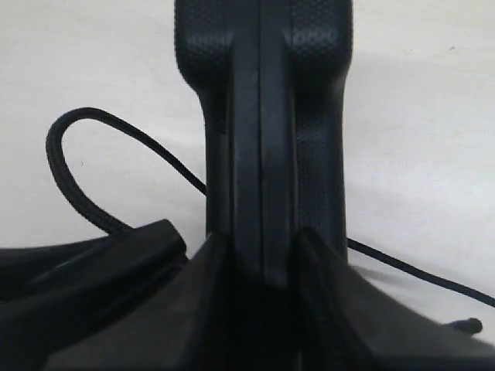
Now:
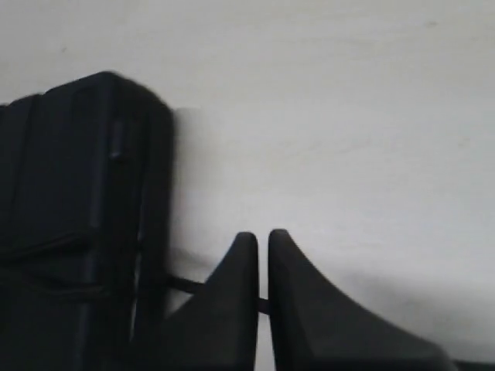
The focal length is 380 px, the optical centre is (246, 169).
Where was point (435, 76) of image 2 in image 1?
[471, 90]
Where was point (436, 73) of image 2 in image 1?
[473, 88]
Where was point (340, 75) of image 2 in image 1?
[407, 73]
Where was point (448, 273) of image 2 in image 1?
[460, 215]
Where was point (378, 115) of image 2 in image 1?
[431, 110]
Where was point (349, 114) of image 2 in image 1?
[411, 106]
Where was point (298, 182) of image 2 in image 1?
[369, 150]
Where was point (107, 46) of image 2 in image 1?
out of view
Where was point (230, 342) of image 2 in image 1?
on the gripper
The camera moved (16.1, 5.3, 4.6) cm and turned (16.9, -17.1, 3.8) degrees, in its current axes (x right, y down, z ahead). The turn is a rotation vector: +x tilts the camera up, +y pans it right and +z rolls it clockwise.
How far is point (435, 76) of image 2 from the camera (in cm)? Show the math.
Match in image 1: (471, 90)
Lens distortion: small
Without the rotation = (471, 90) rotated by (-16.9, 17.1, -3.8) degrees = (650, 176)
Disparity in x = 650 - 435 = 215 px
Pixels from centre = 650 - 246 = 404 px
Depth = (focal length · move right - pixels from centre · move ahead) / disparity = (380 · 16.1 - 404 · 4.6) / 215 = (6118 - 1858.4) / 215 = 4259.6 / 215 = 19.8 cm
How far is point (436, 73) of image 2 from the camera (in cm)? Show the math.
Match in image 1: (473, 88)
Lens distortion: small
Without the rotation = (473, 88) rotated by (-16.9, 17.1, -3.8) degrees = (652, 173)
Disparity in x = 652 - 436 = 216 px
Pixels from centre = 652 - 246 = 406 px
Depth = (focal length · move right - pixels from centre · move ahead) / disparity = (380 · 16.1 - 406 · 4.6) / 216 = (6118 - 1867.6) / 216 = 4250.4 / 216 = 19.7 cm
